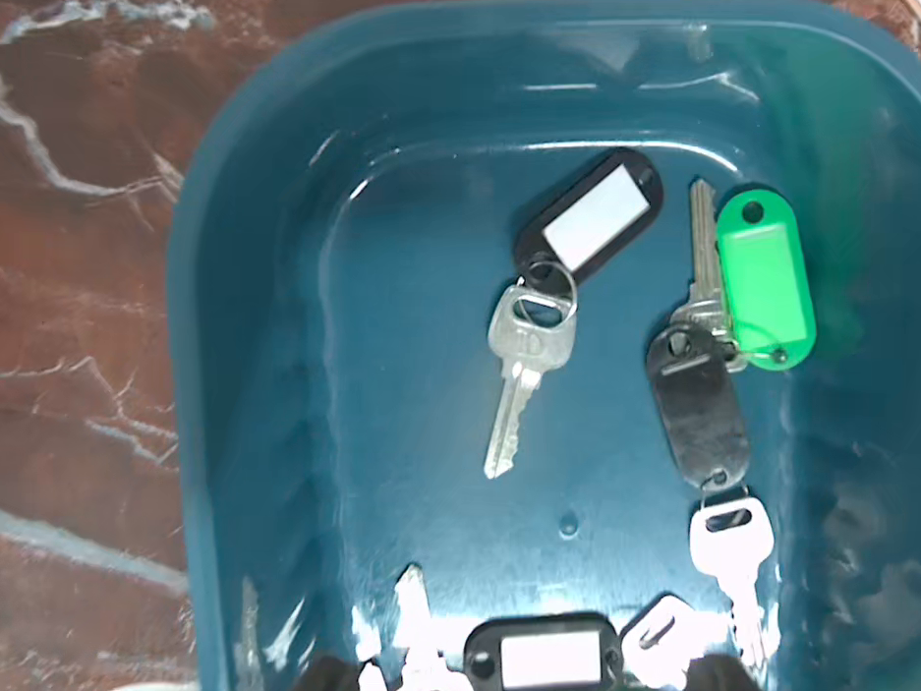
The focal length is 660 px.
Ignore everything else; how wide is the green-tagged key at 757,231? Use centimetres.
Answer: 2.3 cm
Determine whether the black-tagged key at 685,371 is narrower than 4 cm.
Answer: Yes
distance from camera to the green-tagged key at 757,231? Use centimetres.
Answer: 19.3 cm
